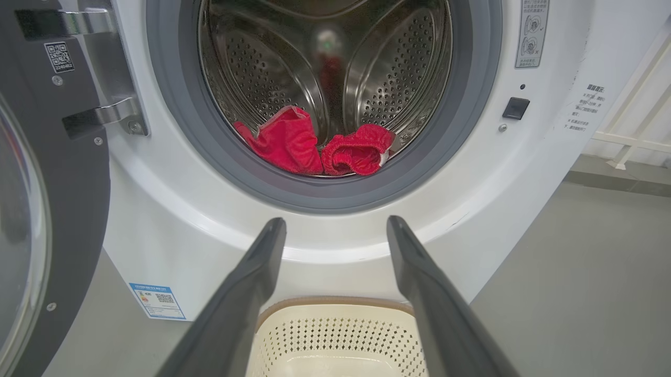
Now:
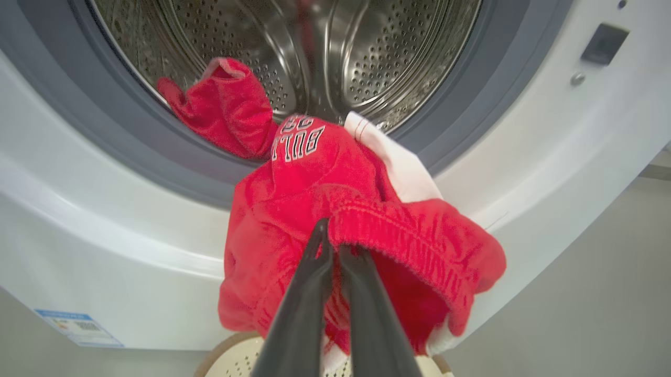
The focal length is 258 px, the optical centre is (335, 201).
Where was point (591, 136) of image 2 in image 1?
[519, 160]
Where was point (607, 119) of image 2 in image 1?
[526, 150]
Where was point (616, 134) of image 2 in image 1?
[534, 158]
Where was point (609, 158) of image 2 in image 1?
[532, 173]
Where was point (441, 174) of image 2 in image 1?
[428, 184]
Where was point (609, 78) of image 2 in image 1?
[522, 127]
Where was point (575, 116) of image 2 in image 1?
[506, 148]
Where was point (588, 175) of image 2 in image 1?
[521, 184]
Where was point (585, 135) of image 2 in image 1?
[514, 159]
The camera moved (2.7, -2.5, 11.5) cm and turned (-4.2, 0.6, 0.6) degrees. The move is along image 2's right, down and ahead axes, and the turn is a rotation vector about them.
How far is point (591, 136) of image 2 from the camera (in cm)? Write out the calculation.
Match in image 1: (519, 160)
Lens distortion: too large to triangulate
Depth by eye ≈ 17.0 cm
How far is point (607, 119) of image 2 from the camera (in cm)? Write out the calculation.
Match in image 1: (526, 150)
Lens distortion: too large to triangulate
Depth by eye ≈ 16.1 cm
